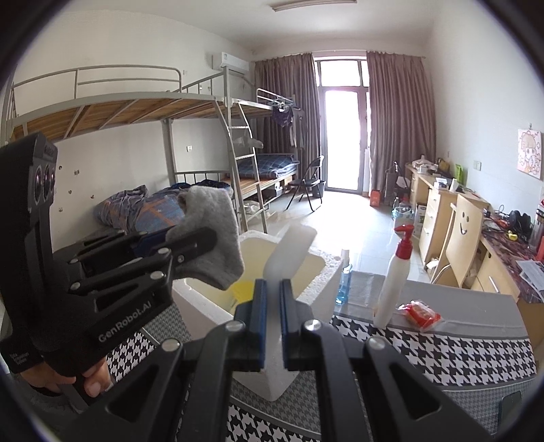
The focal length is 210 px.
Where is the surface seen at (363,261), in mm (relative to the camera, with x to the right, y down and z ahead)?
(853, 278, 1805)

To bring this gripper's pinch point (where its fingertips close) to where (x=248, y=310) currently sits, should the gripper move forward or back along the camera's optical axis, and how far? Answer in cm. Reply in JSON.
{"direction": "back", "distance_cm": 3.5}

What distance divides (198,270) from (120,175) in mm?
2327

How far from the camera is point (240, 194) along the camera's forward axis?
185.5 cm

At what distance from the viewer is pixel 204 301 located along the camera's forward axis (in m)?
0.21

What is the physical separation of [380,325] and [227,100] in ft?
6.67

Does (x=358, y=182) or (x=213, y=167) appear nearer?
(x=213, y=167)

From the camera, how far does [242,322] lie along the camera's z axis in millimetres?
79

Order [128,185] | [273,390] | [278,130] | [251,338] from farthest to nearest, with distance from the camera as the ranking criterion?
1. [278,130]
2. [128,185]
3. [273,390]
4. [251,338]

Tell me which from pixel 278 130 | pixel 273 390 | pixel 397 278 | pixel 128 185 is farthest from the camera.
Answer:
pixel 278 130

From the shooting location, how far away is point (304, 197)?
11.532ft

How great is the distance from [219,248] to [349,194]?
380.1 centimetres

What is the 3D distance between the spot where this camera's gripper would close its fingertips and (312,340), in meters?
0.06

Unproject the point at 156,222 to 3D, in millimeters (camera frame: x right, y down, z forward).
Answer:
(-735, -57, 1176)

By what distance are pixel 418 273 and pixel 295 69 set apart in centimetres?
373.1

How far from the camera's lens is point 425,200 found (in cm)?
194.9

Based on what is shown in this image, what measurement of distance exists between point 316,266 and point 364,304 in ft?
0.64

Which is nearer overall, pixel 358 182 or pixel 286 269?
pixel 286 269

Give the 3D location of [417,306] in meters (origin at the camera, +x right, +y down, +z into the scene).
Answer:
(0.294, 0.152, 0.326)

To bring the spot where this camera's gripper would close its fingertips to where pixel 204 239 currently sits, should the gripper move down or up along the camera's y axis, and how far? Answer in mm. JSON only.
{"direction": "up", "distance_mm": 31}

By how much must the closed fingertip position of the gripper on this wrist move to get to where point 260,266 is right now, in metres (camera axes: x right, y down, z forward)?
(-0.020, 0.022, 0.217)

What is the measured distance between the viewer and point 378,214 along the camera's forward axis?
2.77m

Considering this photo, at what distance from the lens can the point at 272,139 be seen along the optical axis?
3.73 metres

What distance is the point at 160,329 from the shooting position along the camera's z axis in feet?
1.12

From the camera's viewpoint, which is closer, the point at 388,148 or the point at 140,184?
the point at 140,184

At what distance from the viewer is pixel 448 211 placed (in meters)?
1.23

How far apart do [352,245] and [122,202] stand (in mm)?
2325
